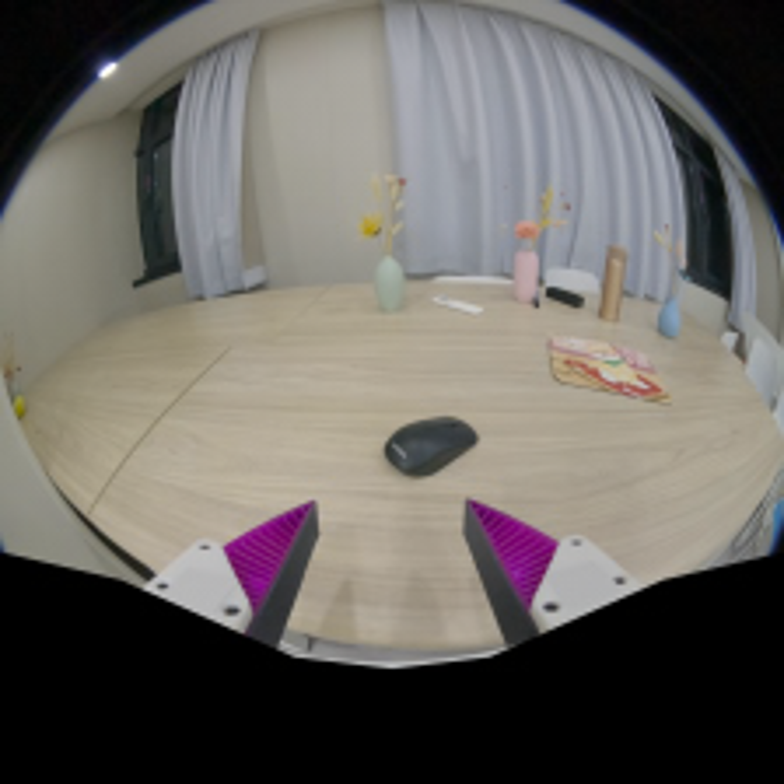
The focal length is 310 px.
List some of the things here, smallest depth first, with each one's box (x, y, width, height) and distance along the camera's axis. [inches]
- black computer mouse: [385, 416, 95, 60]; 12.1 in
- gold bottle: [598, 245, 28, 77]; 22.6 in
- yellow flower: [360, 214, 22, 24]; 23.8 in
- pink flower: [514, 220, 25, 22]; 25.1 in
- green vase: [374, 256, 32, 56]; 26.7 in
- pink vase: [514, 252, 25, 52]; 28.0 in
- white chair: [546, 266, 52, 28]; 47.5 in

